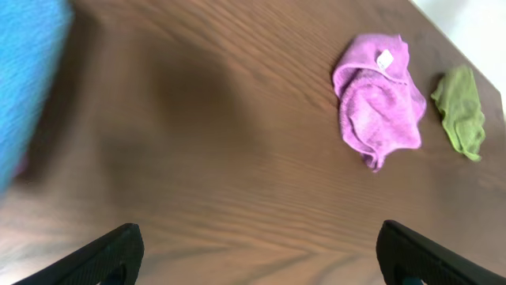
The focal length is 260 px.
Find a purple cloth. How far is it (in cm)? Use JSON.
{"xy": [382, 108], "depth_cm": 36.1}
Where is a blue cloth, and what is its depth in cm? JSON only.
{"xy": [35, 20], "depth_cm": 12.0}
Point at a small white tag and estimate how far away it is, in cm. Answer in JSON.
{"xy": [385, 58], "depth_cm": 36.5}
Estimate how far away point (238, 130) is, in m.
0.27
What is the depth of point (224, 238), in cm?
24.3
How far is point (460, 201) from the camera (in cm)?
54.1
